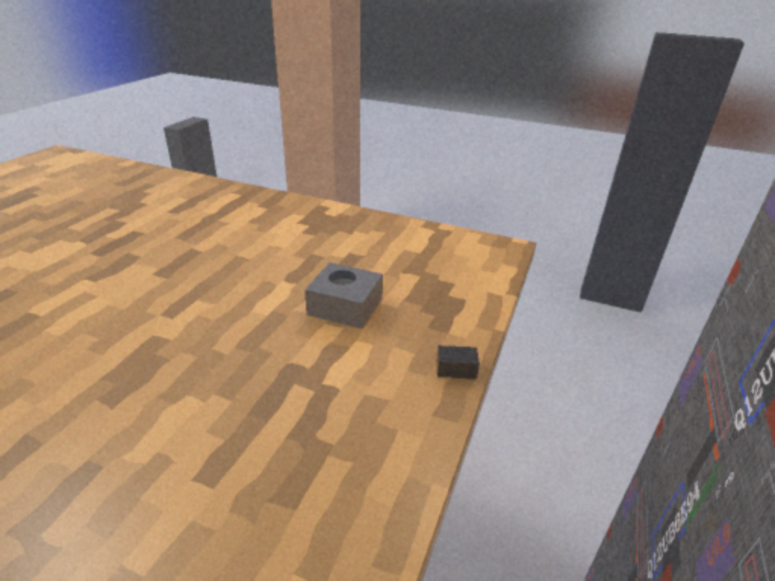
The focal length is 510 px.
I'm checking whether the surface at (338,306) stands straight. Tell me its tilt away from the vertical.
1 degree.
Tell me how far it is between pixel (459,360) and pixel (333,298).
18 cm.
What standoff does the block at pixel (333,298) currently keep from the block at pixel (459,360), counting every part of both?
11 cm.
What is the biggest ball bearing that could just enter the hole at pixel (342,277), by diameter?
4 cm.
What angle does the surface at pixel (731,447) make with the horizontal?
90 degrees.
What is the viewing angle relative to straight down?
56 degrees.
